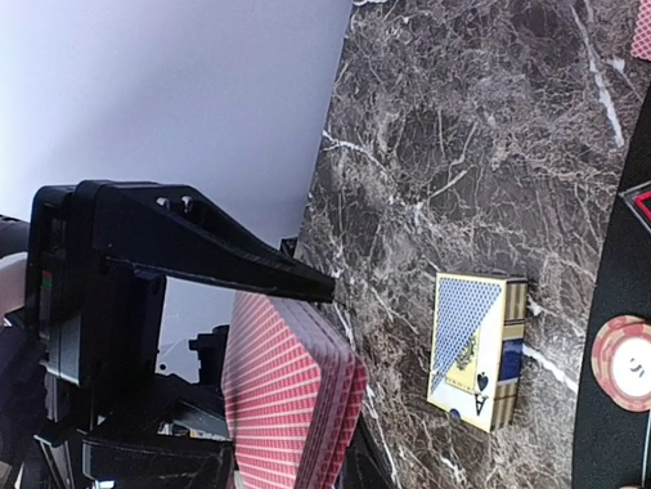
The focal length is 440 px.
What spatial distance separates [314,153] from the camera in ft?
1.93

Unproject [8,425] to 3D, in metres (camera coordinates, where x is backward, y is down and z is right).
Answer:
(-0.077, 0.042, -0.072)

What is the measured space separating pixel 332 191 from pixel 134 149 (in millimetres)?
251

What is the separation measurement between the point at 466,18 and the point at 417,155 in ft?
0.38

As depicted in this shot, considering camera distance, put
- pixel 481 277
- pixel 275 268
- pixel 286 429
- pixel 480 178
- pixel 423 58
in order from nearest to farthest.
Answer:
pixel 286 429
pixel 275 268
pixel 481 277
pixel 480 178
pixel 423 58

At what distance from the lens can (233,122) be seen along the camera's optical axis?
529 mm

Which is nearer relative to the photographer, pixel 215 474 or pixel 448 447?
pixel 215 474

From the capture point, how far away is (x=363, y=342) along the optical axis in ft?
1.37

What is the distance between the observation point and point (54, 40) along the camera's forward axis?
0.40m

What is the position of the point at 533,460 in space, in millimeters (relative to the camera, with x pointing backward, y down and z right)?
(-218, 124, 124)

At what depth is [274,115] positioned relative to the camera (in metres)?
0.54

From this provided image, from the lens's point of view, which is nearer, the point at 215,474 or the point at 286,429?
the point at 215,474

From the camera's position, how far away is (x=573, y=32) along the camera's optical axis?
19.9 centimetres

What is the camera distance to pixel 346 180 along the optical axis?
467 millimetres

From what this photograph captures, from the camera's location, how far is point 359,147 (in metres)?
0.44

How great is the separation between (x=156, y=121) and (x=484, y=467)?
0.49 m

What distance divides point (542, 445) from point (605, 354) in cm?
7.3

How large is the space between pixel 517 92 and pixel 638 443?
0.673 ft

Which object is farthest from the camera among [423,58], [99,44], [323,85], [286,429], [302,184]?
[302,184]

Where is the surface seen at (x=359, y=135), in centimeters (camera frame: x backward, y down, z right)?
(-43.9, -11.0, 3.5)

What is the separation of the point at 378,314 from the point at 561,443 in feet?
0.71

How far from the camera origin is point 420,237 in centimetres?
34.2

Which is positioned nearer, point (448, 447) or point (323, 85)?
point (448, 447)
